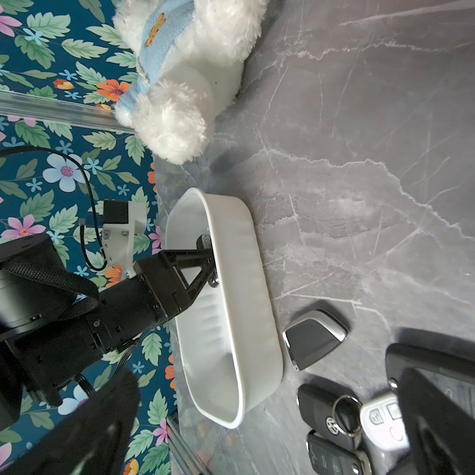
Aligning the claw with the white plush bear in the gripper frame takes 6.7cm left and 9.3cm up.
In the plane at right angles to the fingers, the tool must move to align with the black key fob at (461, 391) by 11.3cm right and 5.3cm down.
The lateral move that lines the hand up with the white storage box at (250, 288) is 0.8cm left.
The approach depth from the fingertips to the white plush bear is about 19.3cm.
Laterally, the silver-edged fob at (314, 337) lies away from the gripper tips by 5.0cm right.
Moving straight along its axis, the tool tip reaches the level of the silver-edged fob at (314, 337) after 11.1cm.
